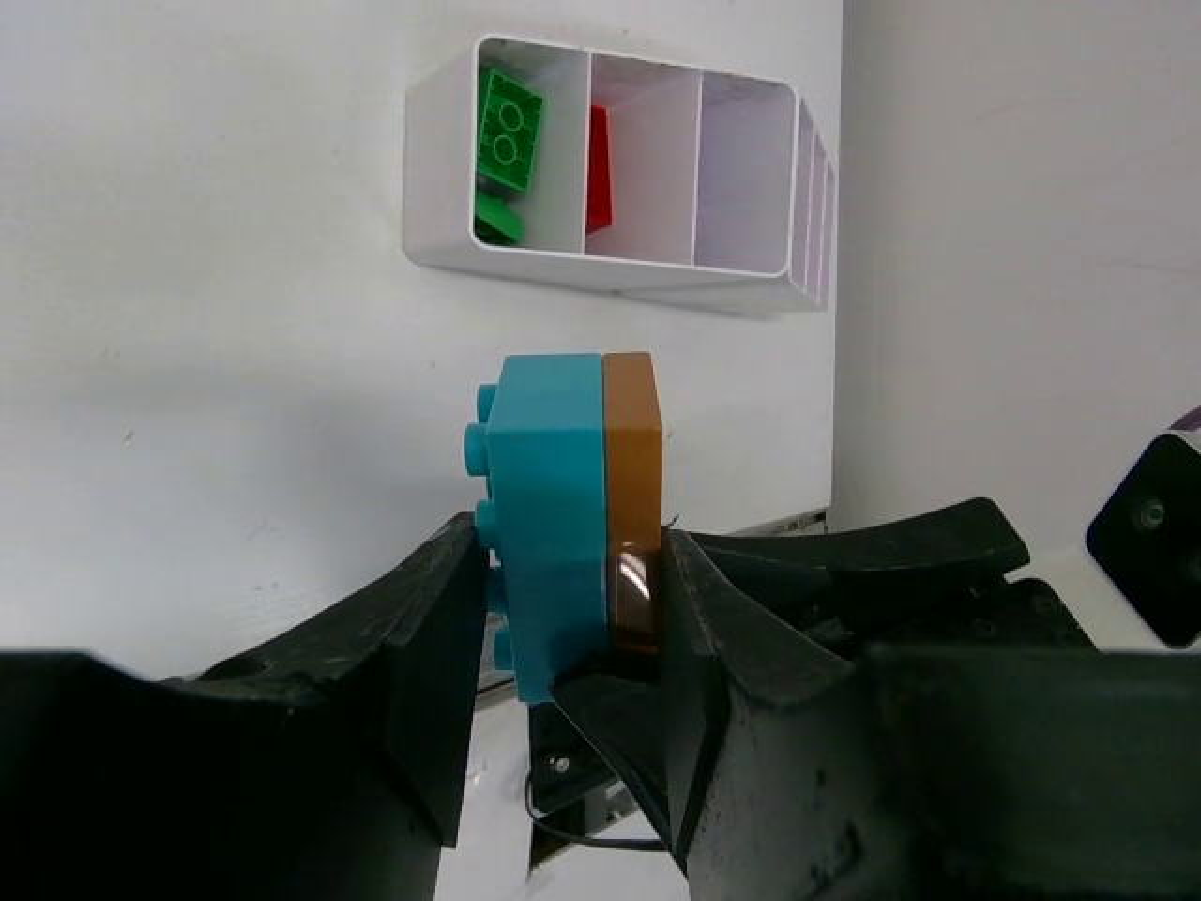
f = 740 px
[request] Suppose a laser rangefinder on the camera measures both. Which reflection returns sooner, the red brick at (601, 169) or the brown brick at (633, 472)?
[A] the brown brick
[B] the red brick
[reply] [A]
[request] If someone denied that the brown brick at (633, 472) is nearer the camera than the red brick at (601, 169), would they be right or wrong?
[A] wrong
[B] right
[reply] [A]
